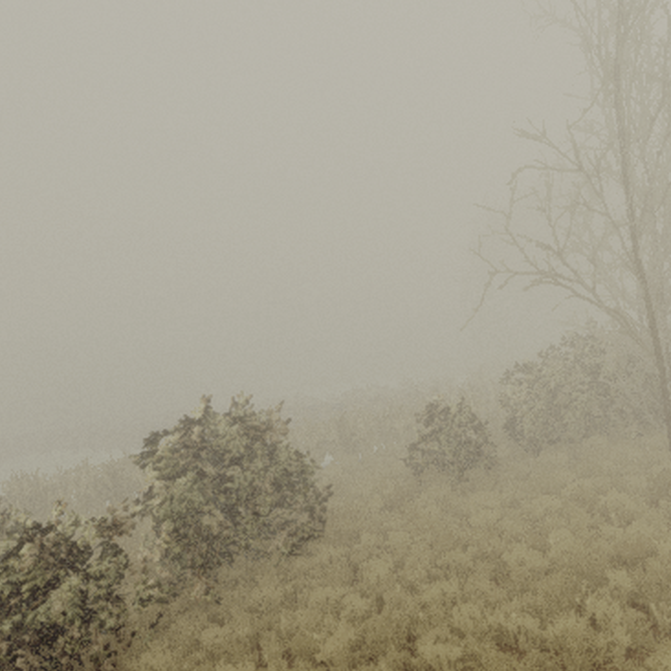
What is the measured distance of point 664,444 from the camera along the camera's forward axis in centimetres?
1425

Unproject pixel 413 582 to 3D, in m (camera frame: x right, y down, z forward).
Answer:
(1.29, 4.10, 9.11)

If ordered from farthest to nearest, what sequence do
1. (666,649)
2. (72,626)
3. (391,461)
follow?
(391,461)
(72,626)
(666,649)

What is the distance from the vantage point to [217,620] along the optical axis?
966 centimetres

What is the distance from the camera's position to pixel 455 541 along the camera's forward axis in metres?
10.5

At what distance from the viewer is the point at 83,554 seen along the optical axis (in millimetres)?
8892

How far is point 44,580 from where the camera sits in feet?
25.7

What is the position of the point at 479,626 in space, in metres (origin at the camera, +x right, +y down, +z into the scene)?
(1.84, 3.74, 6.93)

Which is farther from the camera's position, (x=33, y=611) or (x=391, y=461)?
(x=391, y=461)

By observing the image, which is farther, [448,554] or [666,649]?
[448,554]

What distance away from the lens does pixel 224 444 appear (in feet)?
35.0

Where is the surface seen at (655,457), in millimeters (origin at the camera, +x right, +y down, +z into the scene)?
(7435, 2889, 12768)

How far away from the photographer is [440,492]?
1307cm

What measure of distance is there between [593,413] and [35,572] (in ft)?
45.5

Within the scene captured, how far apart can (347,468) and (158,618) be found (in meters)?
10.7

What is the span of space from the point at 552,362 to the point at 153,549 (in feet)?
39.1

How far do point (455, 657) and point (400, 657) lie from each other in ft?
2.44

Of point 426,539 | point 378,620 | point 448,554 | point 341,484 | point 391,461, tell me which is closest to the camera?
point 378,620

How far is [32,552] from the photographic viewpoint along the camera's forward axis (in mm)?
7831

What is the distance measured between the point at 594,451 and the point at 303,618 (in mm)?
9020

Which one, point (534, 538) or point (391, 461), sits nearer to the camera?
point (534, 538)
